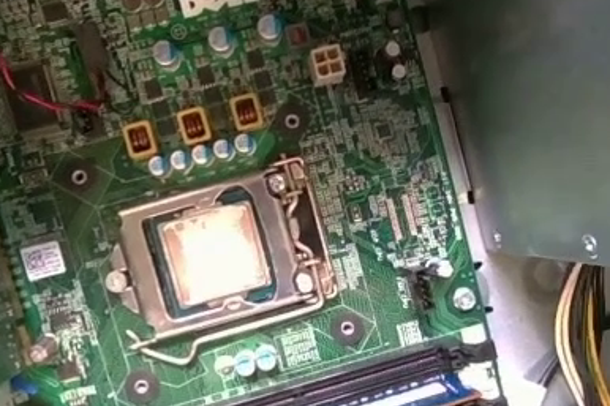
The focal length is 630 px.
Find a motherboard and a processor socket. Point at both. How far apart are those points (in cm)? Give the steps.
Motherboard: at (157, 218), depth ~ 21.1 cm
Processor socket: at (220, 261), depth ~ 21.2 cm
Gap across the image ~ 2.6 cm
Depth gap = 21.2 - 21.1 = 0.1 cm
Total distance = sqrt(gap across the image**2 + depth gap**2) = sqrt(2.6**2 + 0.1**2) = 2.6 cm
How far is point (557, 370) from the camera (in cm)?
23.6
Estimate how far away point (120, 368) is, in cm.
21.7
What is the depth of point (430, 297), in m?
0.218
